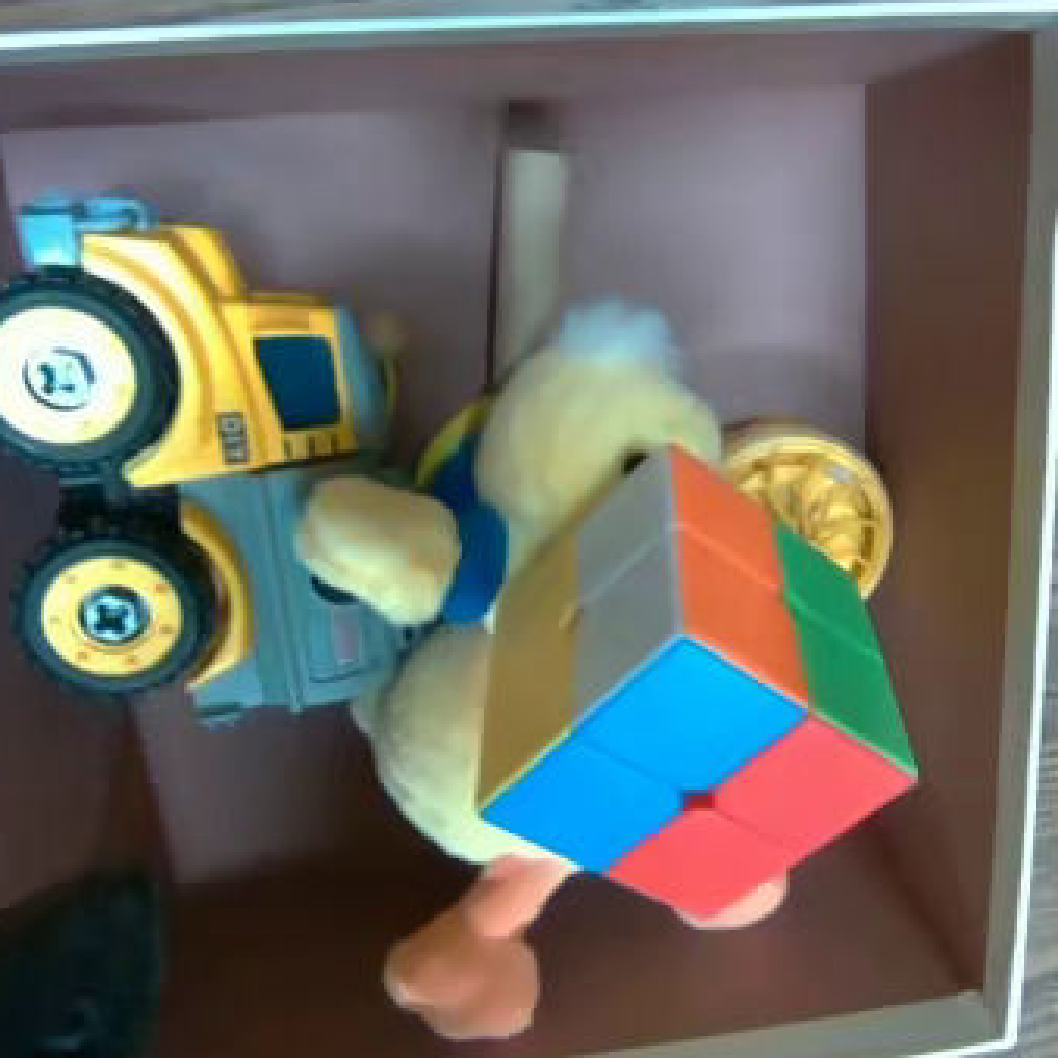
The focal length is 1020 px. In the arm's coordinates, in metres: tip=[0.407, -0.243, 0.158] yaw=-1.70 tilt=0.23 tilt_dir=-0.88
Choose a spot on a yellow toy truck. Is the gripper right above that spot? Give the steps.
Yellow toy truck: at (182, 388)
Spot straight below the gripper: (595, 674)
Gap right in the image ≈ -0.067 m
Gap up in the image ≈ 0.035 m
Image right, in the arm's axes = (cos(yaw), sin(yaw)) = (cos(-1.70), sin(-1.70)) = (-0.129, -0.992)
Image up, in the arm's axes = (-sin(yaw), cos(yaw)) = (0.992, -0.129)
Move = gap right × image right + gap up × image up = -0.067 × (-0.129, -0.992) + 0.035 × (0.992, -0.129) = (0.043, 0.062) m
New position = tip + move = (0.407, -0.243) + (0.043, 0.062) = (0.450, -0.181) m
Distance to move = √(0.043² + 0.062²) = 0.075 m
Lined up (within 0.02 m)? 0.075 ≥ 0.02, so no
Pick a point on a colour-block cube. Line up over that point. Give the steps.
Colour-block cube: at (697, 738)
Spot straight below the gripper: (595, 674)
Gap right in the image ≈ 0.014 m
Gap up in the image ≈ -0.010 m
Image right, in the arm's axes = (cos(yaw), sin(yaw)) = (cos(-1.70), sin(-1.70)) = (-0.129, -0.992)
Image up, in the arm's axes = (-sin(yaw), cos(yaw)) = (0.992, -0.129)
Move = gap right × image right + gap up × image up = 0.014 × (-0.129, -0.992) + (-0.010) × (0.992, -0.129) = (-0.012, -0.013) m
New position = tip + move = (0.407, -0.243) + (-0.012, -0.013) = (0.395, -0.256) m
Distance to move = √((-0.012)² + (-0.013)²) = 0.018 m
Lined up before the move (within 0.02 m)? 0.018 < 0.02, so yes
